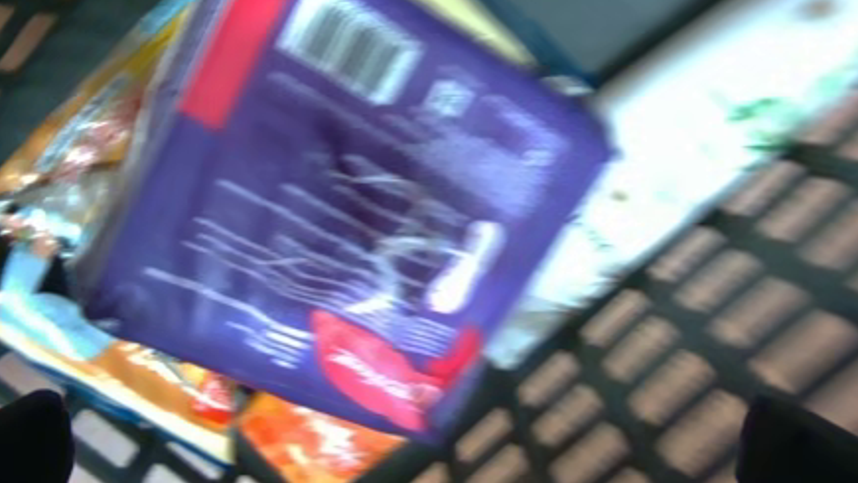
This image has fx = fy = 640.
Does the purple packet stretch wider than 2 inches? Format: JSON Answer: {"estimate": true}
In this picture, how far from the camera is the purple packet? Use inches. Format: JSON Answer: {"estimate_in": 7.0}
